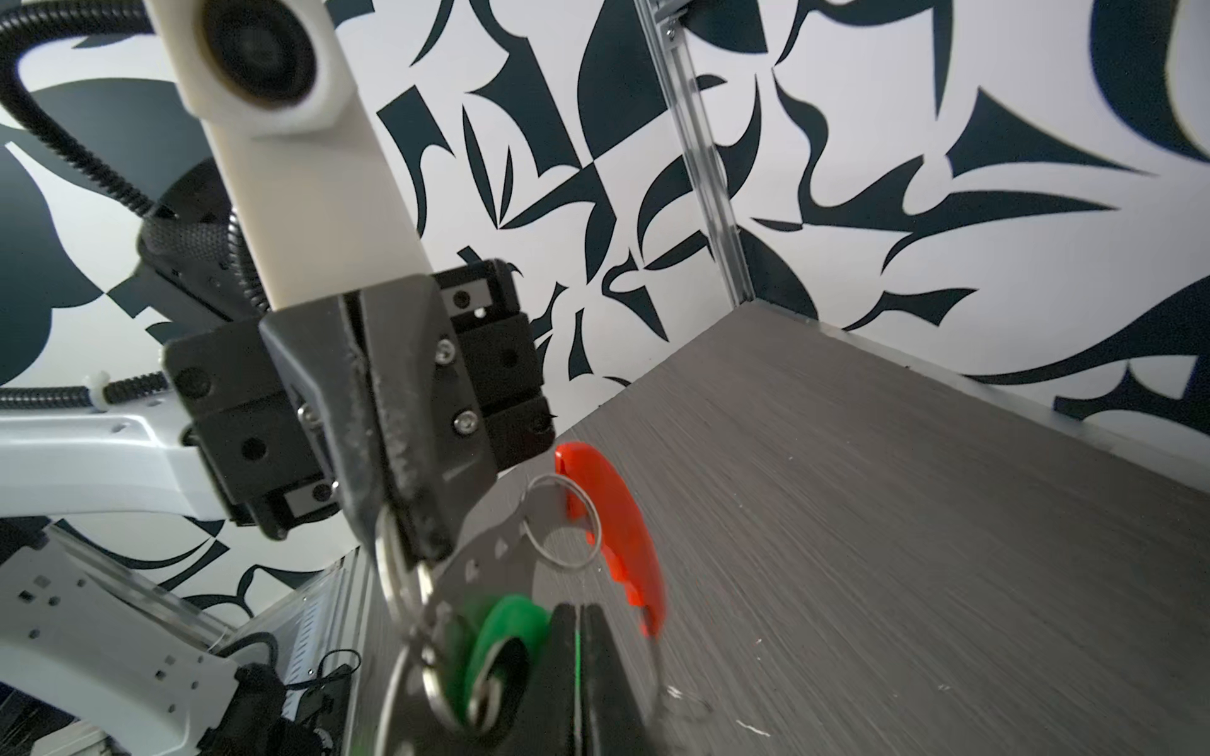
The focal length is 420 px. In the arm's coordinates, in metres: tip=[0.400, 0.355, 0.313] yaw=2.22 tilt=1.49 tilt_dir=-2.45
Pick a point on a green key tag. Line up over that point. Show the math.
Green key tag: at (508, 631)
Spot straight below the gripper: (585, 623)
Gap right in the picture ≈ -0.013 m
Gap up in the picture ≈ -0.004 m
Picture right, in the arm's axes = (cos(yaw), sin(yaw)) = (cos(2.22), sin(2.22)) = (-0.605, 0.797)
Picture up, in the arm's axes = (-sin(yaw), cos(yaw)) = (-0.797, -0.605)
Move = gap right · picture right + gap up · picture up = -0.013 · (-0.605, 0.797) + (-0.004) · (-0.797, -0.605) = (0.011, -0.008) m
Target = tip + move = (0.400, 0.355) + (0.011, -0.008) = (0.411, 0.347) m
Distance to move = √(0.011² + (-0.008)²) = 0.014 m
Lined up to begin with (within 0.02 m)? 0.014 < 0.02, so yes
